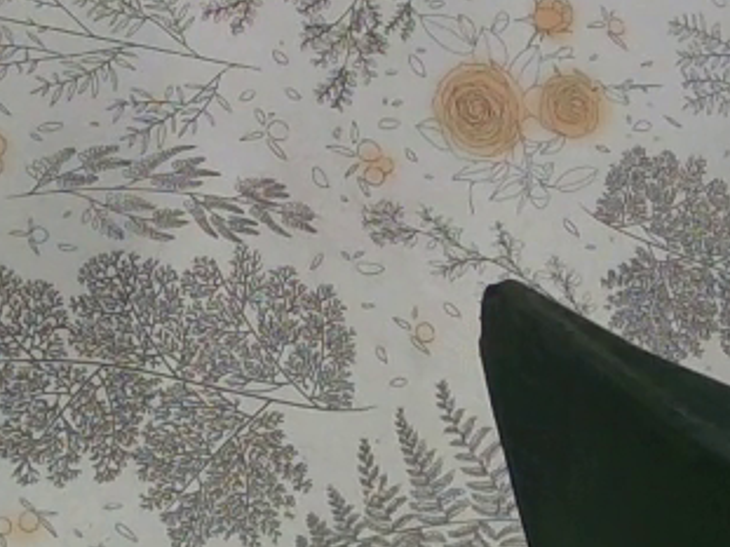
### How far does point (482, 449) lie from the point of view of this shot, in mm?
359 mm

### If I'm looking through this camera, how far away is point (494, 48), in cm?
37.8 cm

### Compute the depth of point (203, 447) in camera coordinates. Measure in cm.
32.4 cm

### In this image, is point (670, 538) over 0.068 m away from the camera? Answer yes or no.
yes

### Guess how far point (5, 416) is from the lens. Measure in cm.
30.2 cm

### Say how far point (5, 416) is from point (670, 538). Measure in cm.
25.6 cm

